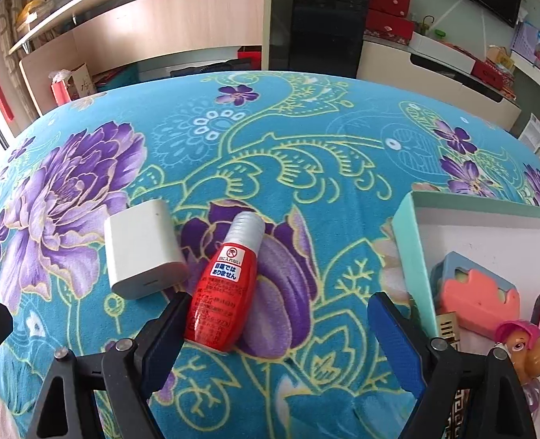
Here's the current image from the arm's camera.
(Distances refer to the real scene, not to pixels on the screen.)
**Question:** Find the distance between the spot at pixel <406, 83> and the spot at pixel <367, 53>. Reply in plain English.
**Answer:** Around 27.6 centimetres.

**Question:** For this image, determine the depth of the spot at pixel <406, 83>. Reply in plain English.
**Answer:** It's roughly 97.8 centimetres from the lens.

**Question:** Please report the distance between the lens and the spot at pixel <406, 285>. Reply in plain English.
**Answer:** 11.8 centimetres.

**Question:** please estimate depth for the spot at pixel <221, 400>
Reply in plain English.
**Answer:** Its depth is about 8.7 centimetres.

